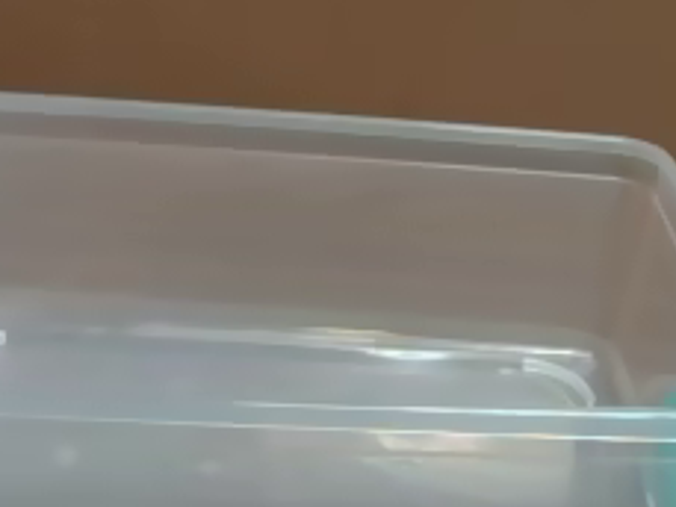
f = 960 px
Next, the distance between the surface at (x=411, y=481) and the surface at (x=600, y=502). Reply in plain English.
12 cm or so.
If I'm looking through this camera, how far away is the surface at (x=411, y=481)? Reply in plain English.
About 34 cm from the camera.
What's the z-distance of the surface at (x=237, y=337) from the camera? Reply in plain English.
The depth is 42 cm.
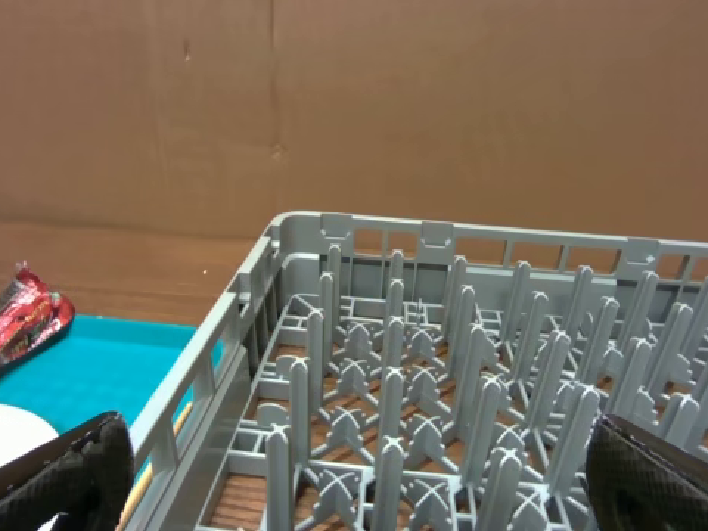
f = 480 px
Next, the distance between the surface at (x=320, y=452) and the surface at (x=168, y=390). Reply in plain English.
12 cm or so.
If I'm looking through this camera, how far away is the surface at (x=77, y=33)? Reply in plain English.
About 55 cm from the camera.
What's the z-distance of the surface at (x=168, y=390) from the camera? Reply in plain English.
The depth is 23 cm.
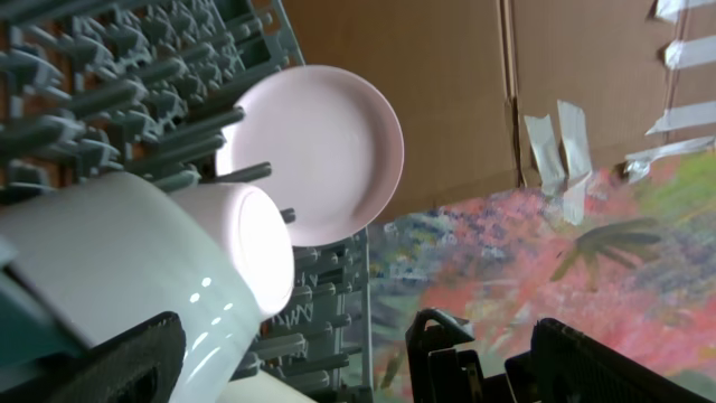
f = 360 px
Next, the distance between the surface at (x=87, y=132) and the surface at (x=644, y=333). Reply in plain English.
146 cm or so.
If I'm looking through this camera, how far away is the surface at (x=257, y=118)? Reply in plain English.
About 32 cm from the camera.
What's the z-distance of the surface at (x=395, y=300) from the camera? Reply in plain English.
The depth is 105 cm.
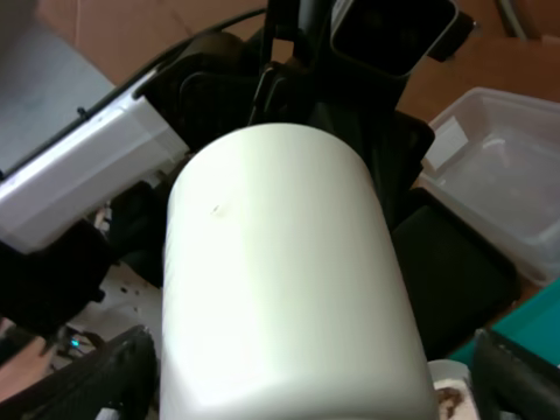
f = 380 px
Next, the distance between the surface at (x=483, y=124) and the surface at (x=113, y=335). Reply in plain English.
65 cm or so.
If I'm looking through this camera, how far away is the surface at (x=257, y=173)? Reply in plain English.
About 10 cm from the camera.
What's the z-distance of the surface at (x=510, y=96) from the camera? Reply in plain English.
The depth is 55 cm.
